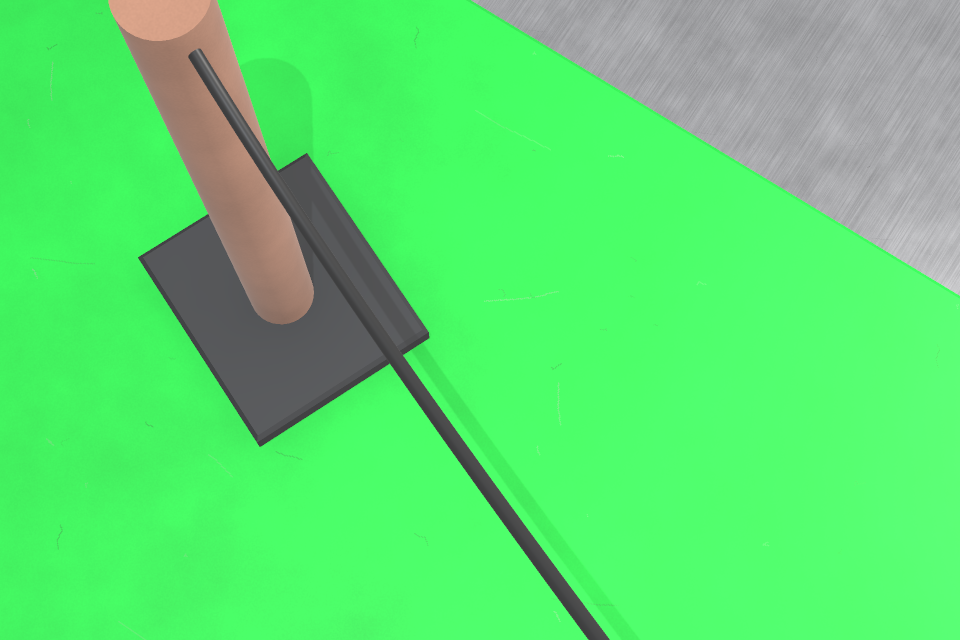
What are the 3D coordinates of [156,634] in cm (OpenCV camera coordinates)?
(-13.9, 13.5, 75.3)

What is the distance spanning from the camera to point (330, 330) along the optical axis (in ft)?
2.530

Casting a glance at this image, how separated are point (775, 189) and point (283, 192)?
0.367 metres

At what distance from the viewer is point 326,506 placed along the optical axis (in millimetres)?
767

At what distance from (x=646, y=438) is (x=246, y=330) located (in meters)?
0.182

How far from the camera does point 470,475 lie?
1.502 ft

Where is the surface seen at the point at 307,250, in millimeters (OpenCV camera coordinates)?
(-77, -31, 780)

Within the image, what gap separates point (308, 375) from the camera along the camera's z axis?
2.513 feet

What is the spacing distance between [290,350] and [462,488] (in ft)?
0.316

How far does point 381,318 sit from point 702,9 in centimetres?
101.1

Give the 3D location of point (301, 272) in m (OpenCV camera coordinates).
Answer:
(-0.074, -0.020, 0.727)

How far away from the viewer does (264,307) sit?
0.746m

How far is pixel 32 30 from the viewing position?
2.698 feet

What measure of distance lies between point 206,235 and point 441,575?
0.600 feet

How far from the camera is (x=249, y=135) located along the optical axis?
1.610 ft

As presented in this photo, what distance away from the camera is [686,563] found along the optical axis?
2.496 ft

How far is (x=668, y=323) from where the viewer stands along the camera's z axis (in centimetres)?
78.8

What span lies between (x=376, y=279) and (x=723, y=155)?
171 millimetres
